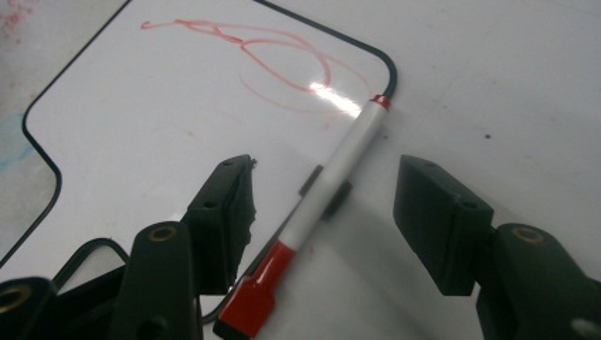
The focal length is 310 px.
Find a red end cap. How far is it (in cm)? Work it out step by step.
Pixel: (251, 302)
Edges: (244, 278), (273, 296)
Apparent size = √((273 - 244)² + (296 - 278)²) = 34 px
Real size ≈ 1.4 cm
Distance = focal length × real size / apparent size = 310 × 1.4 / 34 = 12.8 cm
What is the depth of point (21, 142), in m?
0.21
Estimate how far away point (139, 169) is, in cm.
17.1
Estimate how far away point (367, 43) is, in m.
0.16
